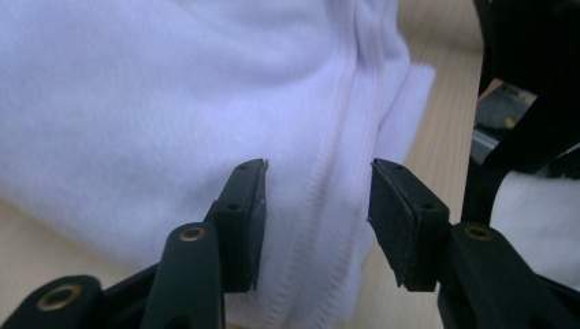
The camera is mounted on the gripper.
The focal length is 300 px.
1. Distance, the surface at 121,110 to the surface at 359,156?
11.6cm
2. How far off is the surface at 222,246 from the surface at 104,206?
6.5cm
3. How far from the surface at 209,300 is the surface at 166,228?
7.3cm
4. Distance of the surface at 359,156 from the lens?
15.1cm
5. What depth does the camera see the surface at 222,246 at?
7.3cm
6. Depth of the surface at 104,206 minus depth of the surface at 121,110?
-2.5cm
